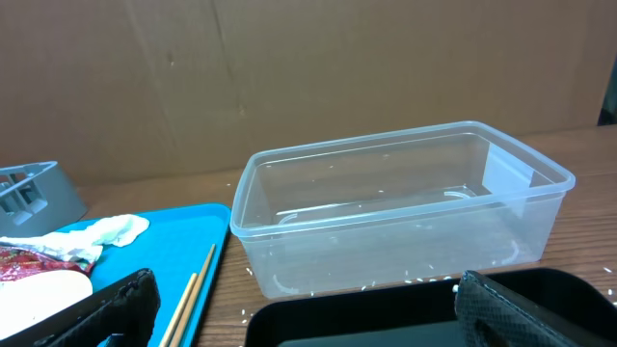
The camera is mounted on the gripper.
left or right to line up w/ the wooden chopstick at (196, 290)?
Options: left | right
=> left
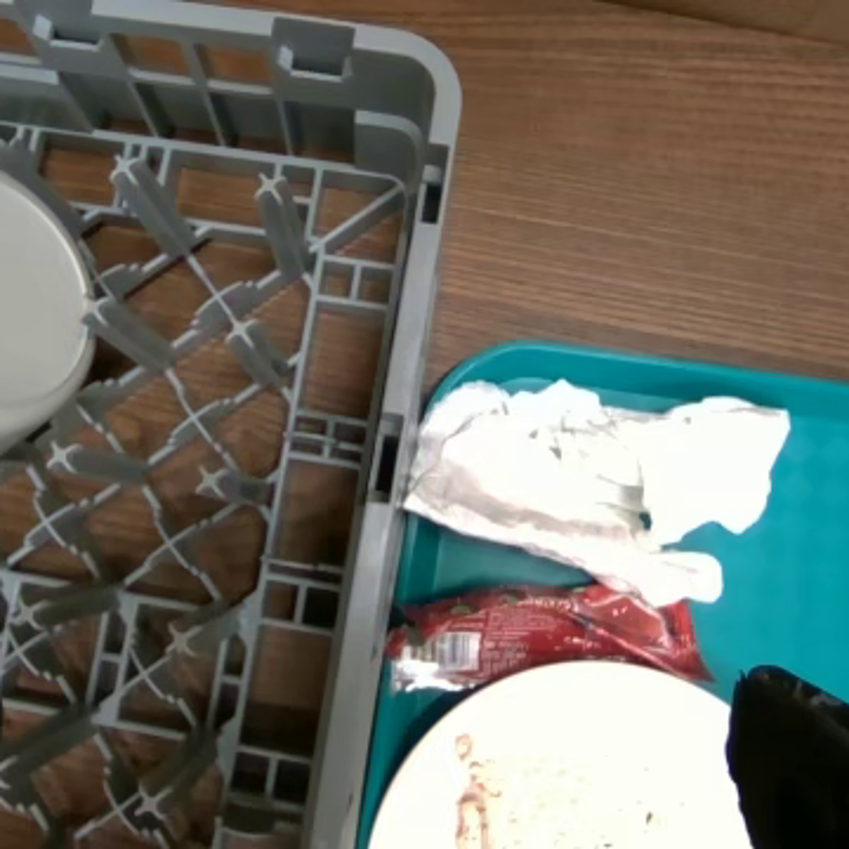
left or right to line up w/ the red wrapper?
Options: right | left
=> right
